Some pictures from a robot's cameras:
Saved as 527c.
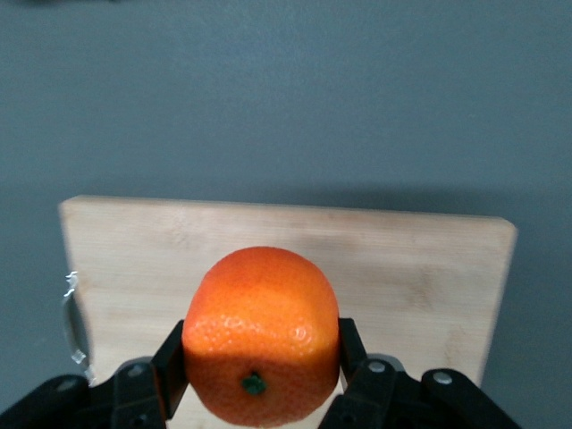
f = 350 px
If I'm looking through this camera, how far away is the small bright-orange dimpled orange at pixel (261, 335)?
Approx. 118 millimetres.
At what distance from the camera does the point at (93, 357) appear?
Approx. 303 millimetres.
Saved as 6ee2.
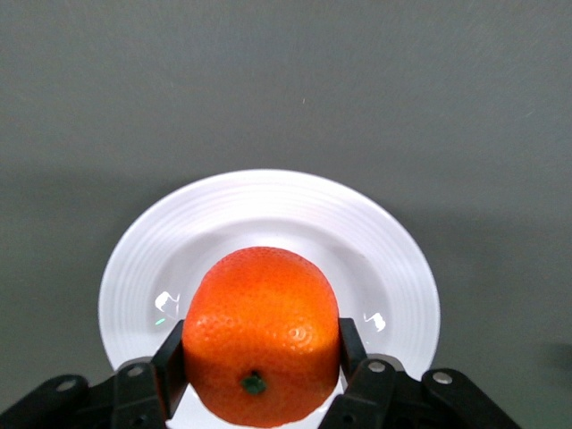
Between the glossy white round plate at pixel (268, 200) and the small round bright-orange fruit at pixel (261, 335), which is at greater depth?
The glossy white round plate.
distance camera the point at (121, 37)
Approx. 203 millimetres.
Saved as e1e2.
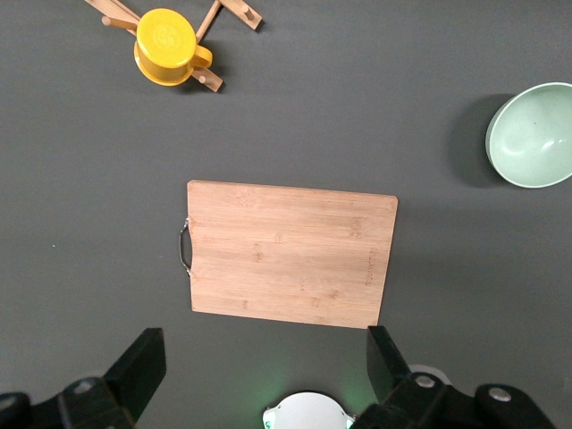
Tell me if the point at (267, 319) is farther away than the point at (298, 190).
Yes.
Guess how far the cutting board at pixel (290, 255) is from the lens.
Approx. 574 millimetres.
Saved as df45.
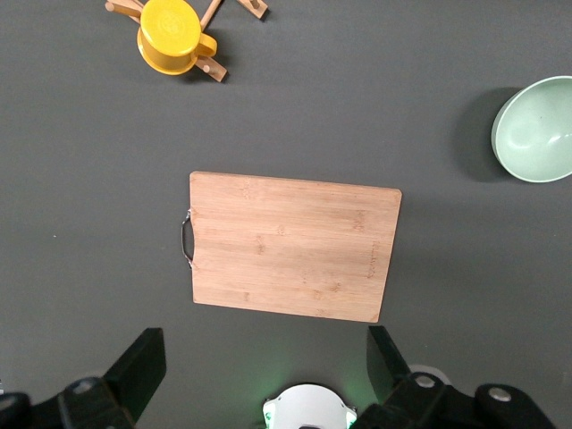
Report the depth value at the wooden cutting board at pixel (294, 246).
Approx. 571 millimetres.
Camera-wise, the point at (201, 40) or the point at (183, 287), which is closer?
The point at (201, 40).
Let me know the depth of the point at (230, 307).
Approx. 623 millimetres.
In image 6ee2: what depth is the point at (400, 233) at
Approx. 206 millimetres.
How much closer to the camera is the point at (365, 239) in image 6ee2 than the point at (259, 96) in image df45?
302 millimetres.
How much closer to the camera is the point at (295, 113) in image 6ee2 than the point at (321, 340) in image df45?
422 millimetres.
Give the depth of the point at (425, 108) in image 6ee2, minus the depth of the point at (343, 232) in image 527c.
-37 millimetres.
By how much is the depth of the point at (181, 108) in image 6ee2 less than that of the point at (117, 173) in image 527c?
47 millimetres.
